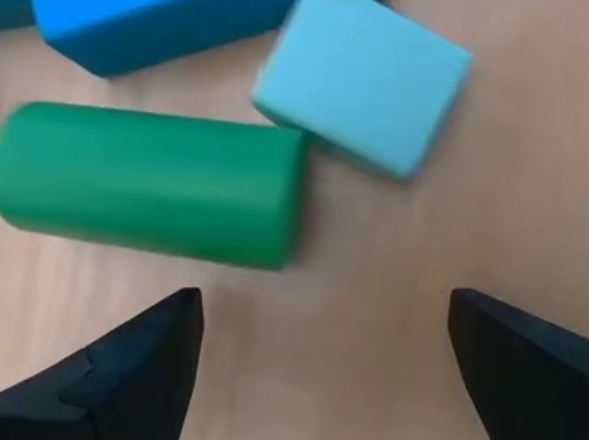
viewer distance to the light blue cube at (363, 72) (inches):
3.8
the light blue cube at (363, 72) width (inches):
1.5
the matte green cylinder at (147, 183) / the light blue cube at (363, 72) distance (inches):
1.9
